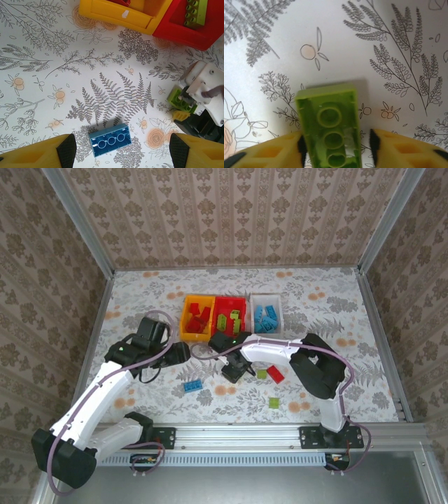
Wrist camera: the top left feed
Distance the end effector must still advance to draw even with the blue brick @ (109, 140) (cm)? 10.1 cm.
To get the tool pointing straight at the blue brick @ (109, 140), which way do I go and by how much (cm)? Left: 1.8 cm / down: 10.5 cm.
